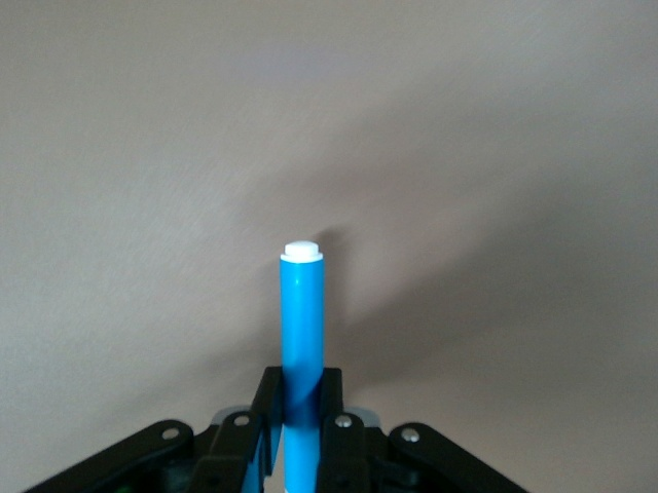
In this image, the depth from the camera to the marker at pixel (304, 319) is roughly 13.9 cm.
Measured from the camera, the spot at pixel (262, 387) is 14.1 cm away.
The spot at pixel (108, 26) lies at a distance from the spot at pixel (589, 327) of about 24.1 cm.
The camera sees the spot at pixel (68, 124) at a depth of 16.9 cm.
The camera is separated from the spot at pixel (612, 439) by 18.0 cm.
